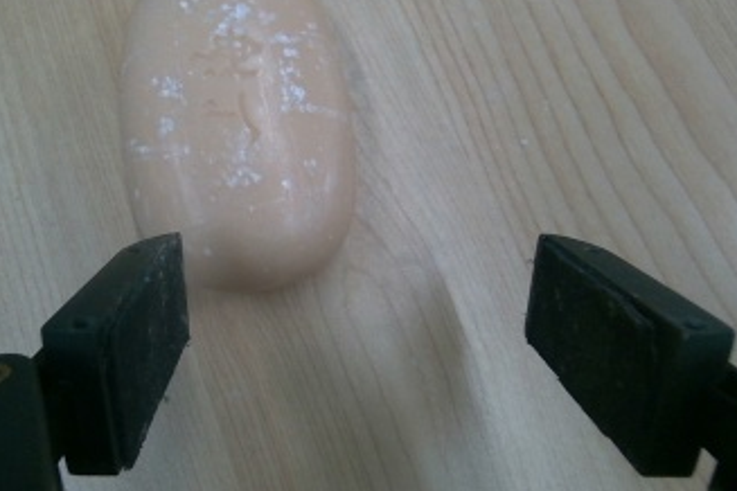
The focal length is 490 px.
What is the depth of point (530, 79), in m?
0.146
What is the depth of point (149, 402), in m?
0.078
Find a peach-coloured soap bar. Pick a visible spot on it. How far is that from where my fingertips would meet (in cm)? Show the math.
Where the fingertips would meet: pixel (357, 276), depth: about 11.2 cm
Peach-coloured soap bar: pixel (237, 134), depth: about 11.2 cm
Forward = object depth - fingertip depth = 11.2 - 11.2 = 0.0 cm
Right of the fingertips: about -2.7 cm
Down from the fingertips: about -3.2 cm
Total distance = sqrt(forward^2 + right^2 + down^2) = sqrt(0.0^2 + (-2.7)^2 + (-3.2)^2) = 4.2 cm
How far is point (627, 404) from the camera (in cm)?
7.3
